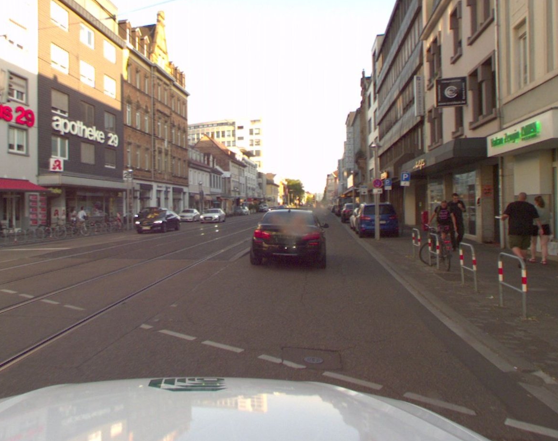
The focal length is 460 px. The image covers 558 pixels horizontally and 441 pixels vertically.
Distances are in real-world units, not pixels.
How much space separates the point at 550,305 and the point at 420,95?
2334 centimetres

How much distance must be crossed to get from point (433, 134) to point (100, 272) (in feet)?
74.7

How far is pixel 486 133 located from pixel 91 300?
1684 cm

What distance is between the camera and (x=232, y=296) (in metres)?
7.94

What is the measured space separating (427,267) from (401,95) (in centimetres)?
2844

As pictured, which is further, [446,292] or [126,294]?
[446,292]

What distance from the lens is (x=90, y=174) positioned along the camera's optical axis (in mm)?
33230

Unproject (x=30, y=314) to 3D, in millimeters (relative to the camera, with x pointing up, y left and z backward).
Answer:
(-1327, 3530, -6048)

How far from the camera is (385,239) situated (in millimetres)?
22553

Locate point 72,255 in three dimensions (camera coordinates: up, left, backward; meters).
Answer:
(-1.14, 6.62, -13.81)

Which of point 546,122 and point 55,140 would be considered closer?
point 546,122

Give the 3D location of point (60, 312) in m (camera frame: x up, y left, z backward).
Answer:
(-1.32, 3.18, -6.24)

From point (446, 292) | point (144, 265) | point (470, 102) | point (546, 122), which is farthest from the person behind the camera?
point (470, 102)

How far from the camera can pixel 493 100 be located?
19033 mm

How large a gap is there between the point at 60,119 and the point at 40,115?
2.11 m

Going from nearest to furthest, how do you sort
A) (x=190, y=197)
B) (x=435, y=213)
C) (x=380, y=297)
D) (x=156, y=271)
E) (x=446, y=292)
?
(x=380, y=297)
(x=446, y=292)
(x=156, y=271)
(x=435, y=213)
(x=190, y=197)

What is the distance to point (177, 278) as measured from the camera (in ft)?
31.4

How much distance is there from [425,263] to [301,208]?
3.58m

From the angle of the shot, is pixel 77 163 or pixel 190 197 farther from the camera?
pixel 190 197

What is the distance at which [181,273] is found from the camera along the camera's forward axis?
1038 cm

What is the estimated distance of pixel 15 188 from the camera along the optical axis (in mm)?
22090

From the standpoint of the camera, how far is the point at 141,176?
144 feet

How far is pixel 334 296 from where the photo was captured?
8.44m
